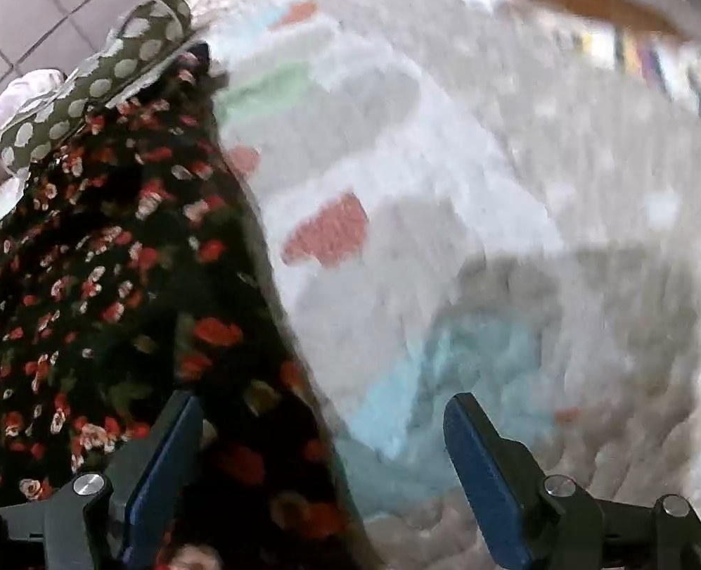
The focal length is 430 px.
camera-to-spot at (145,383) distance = 0.143 m
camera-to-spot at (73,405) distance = 0.192 m
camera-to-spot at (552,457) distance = 0.116 m
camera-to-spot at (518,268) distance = 0.154 m
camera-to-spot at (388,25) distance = 0.314 m
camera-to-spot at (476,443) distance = 0.091 m
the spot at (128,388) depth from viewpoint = 0.143 m
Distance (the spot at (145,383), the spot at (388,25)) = 0.324 m
